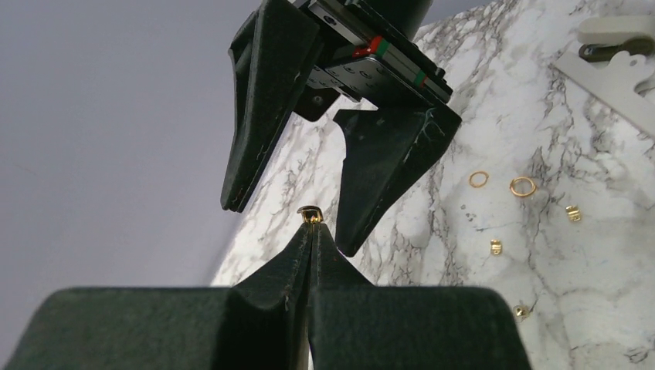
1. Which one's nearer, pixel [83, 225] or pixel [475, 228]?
Pixel [475, 228].
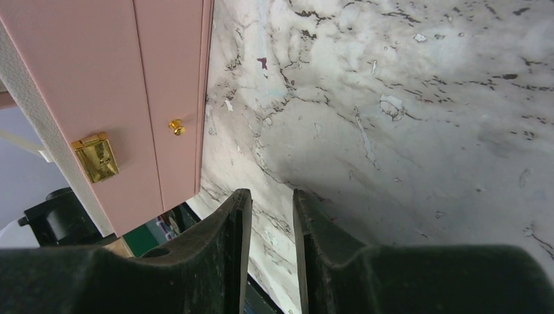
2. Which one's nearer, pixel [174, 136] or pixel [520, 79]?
Pixel [520, 79].
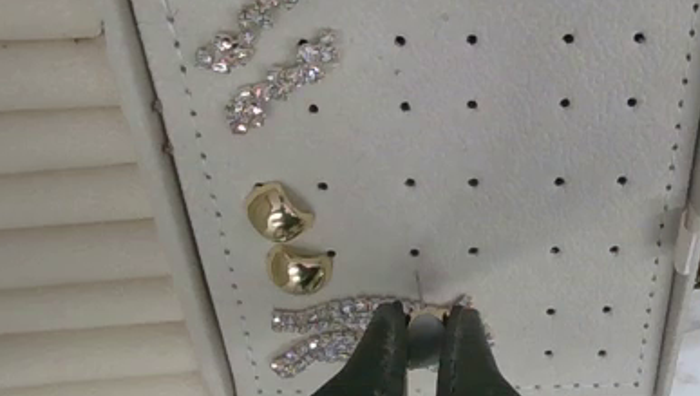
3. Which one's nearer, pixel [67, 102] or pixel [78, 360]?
Pixel [67, 102].
